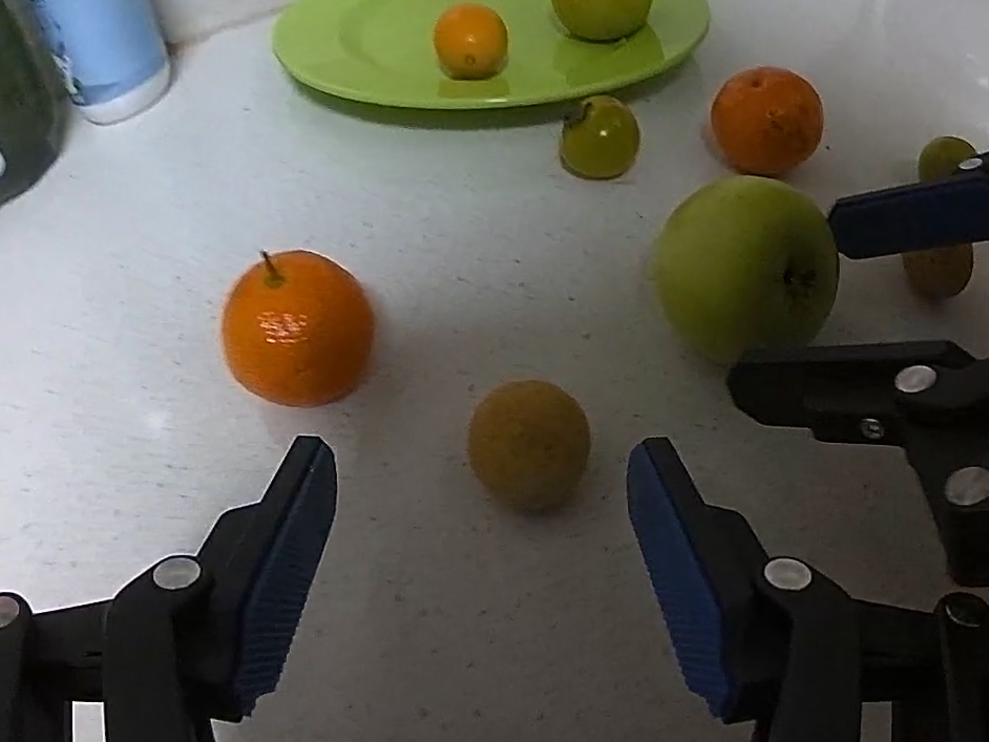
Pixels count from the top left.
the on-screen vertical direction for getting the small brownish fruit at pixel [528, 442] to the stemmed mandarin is up
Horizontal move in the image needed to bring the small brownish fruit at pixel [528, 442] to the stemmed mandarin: left.
